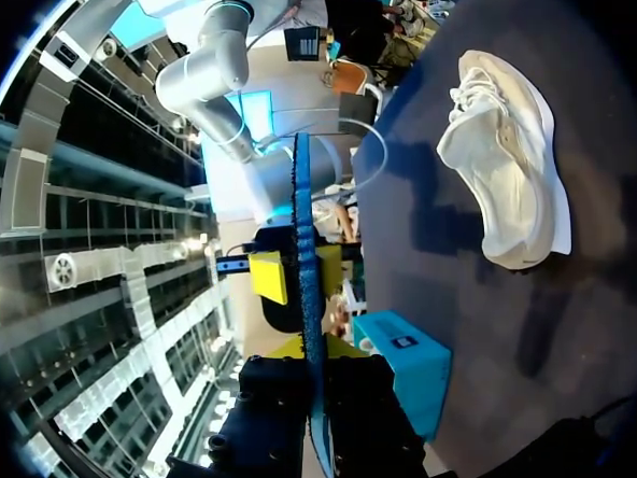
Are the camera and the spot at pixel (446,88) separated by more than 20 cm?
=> yes
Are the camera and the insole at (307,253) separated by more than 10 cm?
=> no
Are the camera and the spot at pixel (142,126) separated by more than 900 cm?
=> no
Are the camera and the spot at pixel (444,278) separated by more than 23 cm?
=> yes
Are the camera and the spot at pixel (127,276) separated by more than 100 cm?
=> yes
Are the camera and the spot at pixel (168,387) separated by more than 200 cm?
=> yes
